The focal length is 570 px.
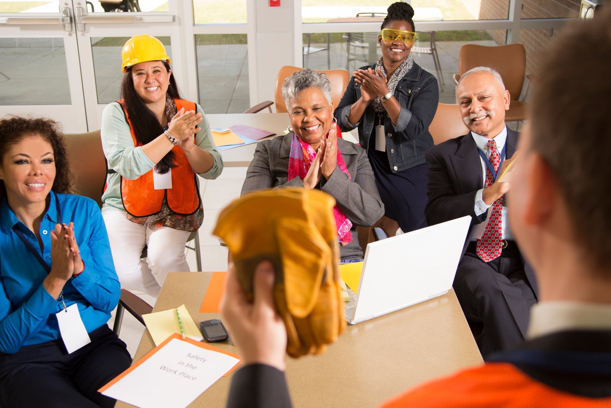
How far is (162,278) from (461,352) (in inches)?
66.6

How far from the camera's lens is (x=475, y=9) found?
6.43m

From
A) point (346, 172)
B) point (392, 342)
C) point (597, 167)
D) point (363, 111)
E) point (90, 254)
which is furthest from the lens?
point (363, 111)

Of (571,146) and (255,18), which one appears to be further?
(255,18)

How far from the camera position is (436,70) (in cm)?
664

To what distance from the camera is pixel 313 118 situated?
8.37 ft

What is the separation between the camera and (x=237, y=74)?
647 cm

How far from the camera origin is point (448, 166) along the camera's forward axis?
8.15 ft

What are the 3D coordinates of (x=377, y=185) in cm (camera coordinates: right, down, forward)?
(41, -11, 325)

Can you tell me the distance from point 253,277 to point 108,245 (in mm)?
1616

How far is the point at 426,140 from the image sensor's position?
3213 mm

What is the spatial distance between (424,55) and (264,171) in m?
4.57

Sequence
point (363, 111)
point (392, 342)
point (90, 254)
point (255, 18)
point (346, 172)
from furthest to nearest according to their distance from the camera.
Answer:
point (255, 18)
point (363, 111)
point (346, 172)
point (90, 254)
point (392, 342)

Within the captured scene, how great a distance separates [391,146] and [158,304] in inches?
69.1

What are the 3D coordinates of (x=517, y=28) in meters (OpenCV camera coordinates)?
(2.40, -1.99, 6.42)

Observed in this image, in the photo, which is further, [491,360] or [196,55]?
[196,55]

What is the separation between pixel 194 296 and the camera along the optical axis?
1911 millimetres

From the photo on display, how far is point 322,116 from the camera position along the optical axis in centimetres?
257

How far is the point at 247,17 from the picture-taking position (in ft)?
20.0

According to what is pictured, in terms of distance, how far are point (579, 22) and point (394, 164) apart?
2.67 meters

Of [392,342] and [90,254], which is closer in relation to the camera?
[392,342]

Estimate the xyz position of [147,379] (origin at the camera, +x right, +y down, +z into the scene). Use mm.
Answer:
(-413, 457, 1496)

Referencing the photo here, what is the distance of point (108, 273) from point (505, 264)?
1546mm
